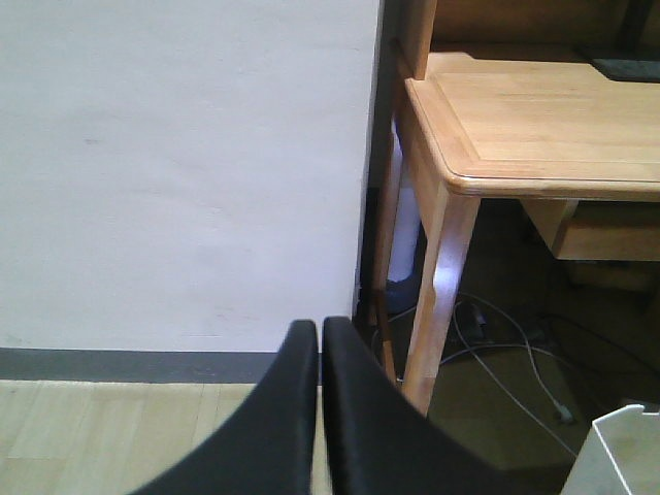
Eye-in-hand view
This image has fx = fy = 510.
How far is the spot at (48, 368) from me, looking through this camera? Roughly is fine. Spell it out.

One hundred seventeen centimetres

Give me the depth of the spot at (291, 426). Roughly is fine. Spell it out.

Seven centimetres

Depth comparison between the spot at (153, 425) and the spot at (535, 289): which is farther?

The spot at (535, 289)

